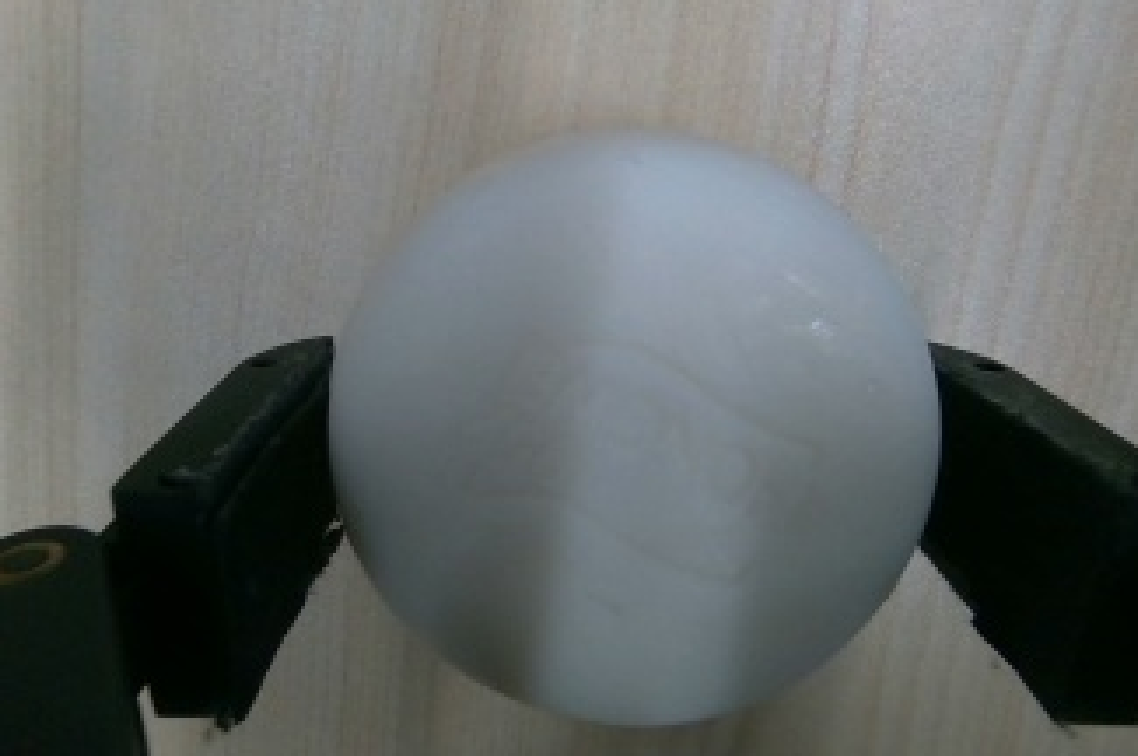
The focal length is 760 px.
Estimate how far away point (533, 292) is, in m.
0.067
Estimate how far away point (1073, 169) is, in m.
0.104
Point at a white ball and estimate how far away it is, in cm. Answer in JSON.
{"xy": [635, 397], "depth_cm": 6.7}
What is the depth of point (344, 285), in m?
0.111
